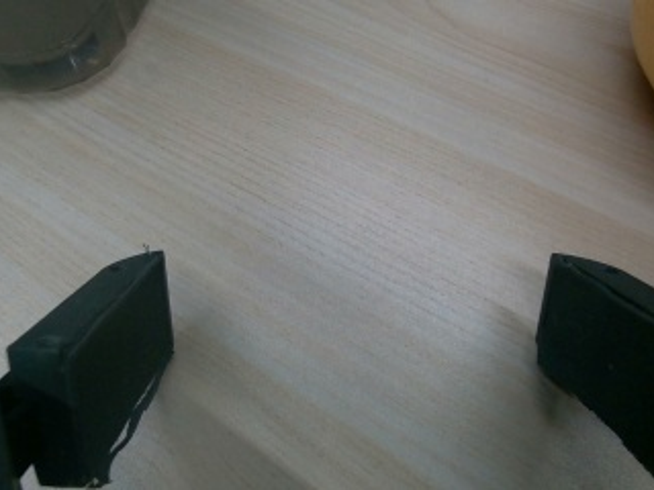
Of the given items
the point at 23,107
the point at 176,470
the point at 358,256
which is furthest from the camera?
the point at 23,107

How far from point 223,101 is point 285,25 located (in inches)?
1.60

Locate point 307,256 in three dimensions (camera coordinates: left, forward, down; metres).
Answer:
(0.005, 0.116, 0.003)

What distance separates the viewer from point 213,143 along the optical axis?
0.433 feet

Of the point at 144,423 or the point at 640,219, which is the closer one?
the point at 144,423

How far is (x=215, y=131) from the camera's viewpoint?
134mm

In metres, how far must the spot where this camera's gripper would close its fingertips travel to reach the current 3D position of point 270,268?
0.020

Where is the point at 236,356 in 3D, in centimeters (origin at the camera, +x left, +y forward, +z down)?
(2.1, 10.4, 2.6)

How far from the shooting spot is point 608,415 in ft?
0.241

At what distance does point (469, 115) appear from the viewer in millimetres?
138

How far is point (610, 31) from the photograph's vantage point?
0.158 metres

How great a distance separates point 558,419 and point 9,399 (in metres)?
0.103

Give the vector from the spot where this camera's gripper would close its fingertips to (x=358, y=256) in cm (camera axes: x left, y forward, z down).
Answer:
(-0.3, 0.3, -0.4)

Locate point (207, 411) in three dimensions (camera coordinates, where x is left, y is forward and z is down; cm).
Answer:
(2.7, 9.8, 3.7)

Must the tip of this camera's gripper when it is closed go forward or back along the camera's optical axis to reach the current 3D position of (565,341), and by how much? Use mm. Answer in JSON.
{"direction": "back", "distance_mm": 30}

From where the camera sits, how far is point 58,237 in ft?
0.385

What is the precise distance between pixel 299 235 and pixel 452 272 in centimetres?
4.1

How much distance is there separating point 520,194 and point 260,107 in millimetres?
81

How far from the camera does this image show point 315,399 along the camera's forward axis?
100 millimetres

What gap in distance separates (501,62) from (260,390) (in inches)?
5.10

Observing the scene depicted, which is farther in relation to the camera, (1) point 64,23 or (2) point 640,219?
(1) point 64,23

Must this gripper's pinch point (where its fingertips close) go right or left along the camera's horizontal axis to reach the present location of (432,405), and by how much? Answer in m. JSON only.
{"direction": "right", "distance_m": 0.018}

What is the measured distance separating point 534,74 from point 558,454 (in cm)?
11.5

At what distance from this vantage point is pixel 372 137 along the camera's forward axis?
13.4 cm

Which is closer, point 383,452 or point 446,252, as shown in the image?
point 383,452

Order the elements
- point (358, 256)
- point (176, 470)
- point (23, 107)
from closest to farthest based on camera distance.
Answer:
point (176, 470), point (358, 256), point (23, 107)

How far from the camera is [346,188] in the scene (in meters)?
0.125
